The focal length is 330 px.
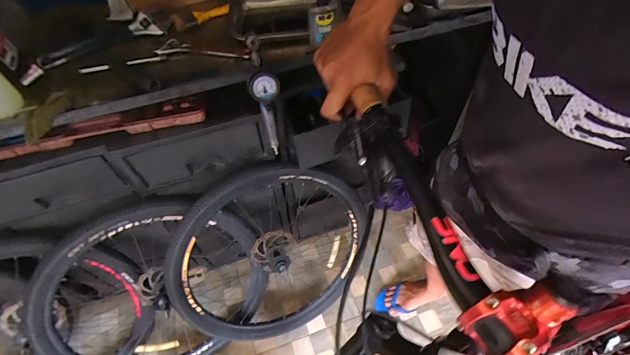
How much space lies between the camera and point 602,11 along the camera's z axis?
16.4 centimetres

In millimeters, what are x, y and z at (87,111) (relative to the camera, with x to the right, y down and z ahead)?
(-438, -127, 636)

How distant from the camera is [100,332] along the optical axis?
109.7 cm

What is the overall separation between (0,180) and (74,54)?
32.1cm

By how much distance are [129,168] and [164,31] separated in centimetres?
33.5

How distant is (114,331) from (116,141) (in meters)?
0.753

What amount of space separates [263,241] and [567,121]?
0.928 m

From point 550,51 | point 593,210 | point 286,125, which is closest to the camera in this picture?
point 550,51

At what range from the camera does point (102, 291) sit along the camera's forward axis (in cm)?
118.6

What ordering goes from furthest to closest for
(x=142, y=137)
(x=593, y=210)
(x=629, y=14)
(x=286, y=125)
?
(x=286, y=125)
(x=142, y=137)
(x=593, y=210)
(x=629, y=14)

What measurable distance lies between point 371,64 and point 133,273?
951 mm

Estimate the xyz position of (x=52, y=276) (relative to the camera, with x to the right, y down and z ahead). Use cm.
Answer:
(-65.0, 24.6, 82.0)

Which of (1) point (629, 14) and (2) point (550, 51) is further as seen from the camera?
(2) point (550, 51)

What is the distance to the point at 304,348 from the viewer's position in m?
1.183

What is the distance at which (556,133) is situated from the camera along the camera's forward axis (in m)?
0.243

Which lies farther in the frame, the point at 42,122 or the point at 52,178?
the point at 52,178

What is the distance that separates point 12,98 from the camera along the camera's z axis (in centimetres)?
66.0

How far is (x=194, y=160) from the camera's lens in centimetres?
83.9

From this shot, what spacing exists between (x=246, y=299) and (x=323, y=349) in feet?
1.099

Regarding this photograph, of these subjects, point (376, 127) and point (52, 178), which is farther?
point (52, 178)

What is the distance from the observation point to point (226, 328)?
3.557 feet

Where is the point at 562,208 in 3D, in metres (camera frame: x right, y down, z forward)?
(0.232, 0.029, 0.310)

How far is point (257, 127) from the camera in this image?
81.0 cm
